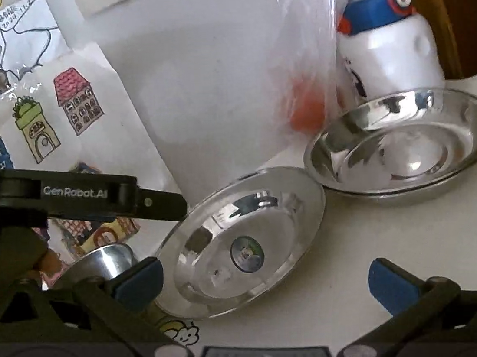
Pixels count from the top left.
**If this photo were printed across a two-page spread, which page would the deeper steel plate at <400, 146> be on, right or left?**
Right

**Of the two sideways gaps around the deeper steel plate at <400, 146>, is the gap to the left border the smaller one?**
No

**In a 1x2 grid whose cells are indexed by decreasing x, which cell contains the blue lid, column 0 or column 1?**
Column 0

